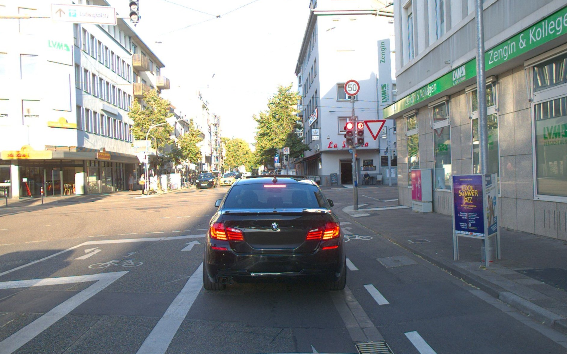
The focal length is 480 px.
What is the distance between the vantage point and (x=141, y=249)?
32.9 ft

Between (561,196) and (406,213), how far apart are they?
6779 millimetres

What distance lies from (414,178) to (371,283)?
9.88 m

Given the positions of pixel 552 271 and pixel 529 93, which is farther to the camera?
pixel 529 93

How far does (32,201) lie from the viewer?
32845 millimetres

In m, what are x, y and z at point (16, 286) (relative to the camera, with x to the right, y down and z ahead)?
(-3.72, 1.46, 6.77)

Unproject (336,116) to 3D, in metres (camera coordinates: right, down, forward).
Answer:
(5.12, -5.64, 46.84)

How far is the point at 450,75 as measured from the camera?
40.2ft

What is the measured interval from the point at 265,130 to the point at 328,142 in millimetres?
7002

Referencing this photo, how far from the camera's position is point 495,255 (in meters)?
7.35

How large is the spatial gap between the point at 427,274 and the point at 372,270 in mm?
880

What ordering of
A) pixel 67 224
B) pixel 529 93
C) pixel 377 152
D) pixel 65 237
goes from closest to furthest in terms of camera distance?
pixel 529 93, pixel 65 237, pixel 67 224, pixel 377 152

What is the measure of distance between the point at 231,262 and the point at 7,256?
21.4ft

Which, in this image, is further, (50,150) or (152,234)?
(50,150)

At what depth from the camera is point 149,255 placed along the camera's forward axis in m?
9.28

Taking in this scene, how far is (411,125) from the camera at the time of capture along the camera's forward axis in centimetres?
1778

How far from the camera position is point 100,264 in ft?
27.9

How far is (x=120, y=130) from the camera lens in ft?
156

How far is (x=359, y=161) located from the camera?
46.9 metres

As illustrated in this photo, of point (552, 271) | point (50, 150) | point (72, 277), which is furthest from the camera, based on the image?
point (50, 150)

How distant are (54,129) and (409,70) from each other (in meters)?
27.2

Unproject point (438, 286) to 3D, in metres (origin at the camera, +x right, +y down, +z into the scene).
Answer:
(1.97, 1.34, 6.14)

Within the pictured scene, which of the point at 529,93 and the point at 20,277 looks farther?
the point at 529,93
